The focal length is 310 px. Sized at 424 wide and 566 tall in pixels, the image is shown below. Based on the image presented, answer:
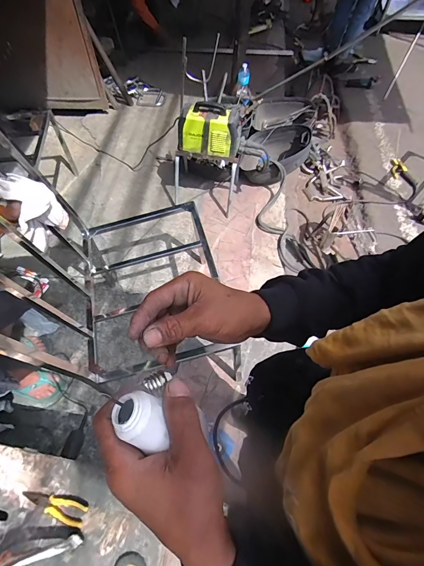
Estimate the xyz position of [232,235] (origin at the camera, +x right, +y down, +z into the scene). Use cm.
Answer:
(10.6, -27.0, 170.0)

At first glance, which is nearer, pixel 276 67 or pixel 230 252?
pixel 230 252

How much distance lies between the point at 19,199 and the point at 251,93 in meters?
1.930

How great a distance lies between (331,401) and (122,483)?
0.514 feet

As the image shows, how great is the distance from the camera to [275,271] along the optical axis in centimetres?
159.0

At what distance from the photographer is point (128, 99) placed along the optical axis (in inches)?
82.26

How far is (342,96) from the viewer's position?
220.4 centimetres

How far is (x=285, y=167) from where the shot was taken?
1.695m

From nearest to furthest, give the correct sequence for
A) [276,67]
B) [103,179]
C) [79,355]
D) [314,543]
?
[314,543]
[79,355]
[103,179]
[276,67]

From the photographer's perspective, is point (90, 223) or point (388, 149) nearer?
point (90, 223)

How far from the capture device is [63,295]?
1544 millimetres

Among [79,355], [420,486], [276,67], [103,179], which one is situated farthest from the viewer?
[276,67]

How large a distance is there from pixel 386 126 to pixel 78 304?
89.56 inches

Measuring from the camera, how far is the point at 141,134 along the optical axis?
2057 millimetres

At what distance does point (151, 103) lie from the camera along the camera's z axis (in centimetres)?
216.0

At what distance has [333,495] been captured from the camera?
7.64 inches

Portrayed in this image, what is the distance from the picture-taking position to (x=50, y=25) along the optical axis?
1501 millimetres

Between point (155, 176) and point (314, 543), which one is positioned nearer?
point (314, 543)

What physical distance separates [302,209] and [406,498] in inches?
75.60

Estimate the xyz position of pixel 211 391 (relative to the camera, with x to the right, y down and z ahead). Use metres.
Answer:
(-0.008, 0.439, 1.303)

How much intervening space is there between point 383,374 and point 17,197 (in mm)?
891

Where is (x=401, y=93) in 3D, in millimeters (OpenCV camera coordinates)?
(1315, -1331, 2207)

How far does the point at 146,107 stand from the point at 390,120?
168.1 centimetres
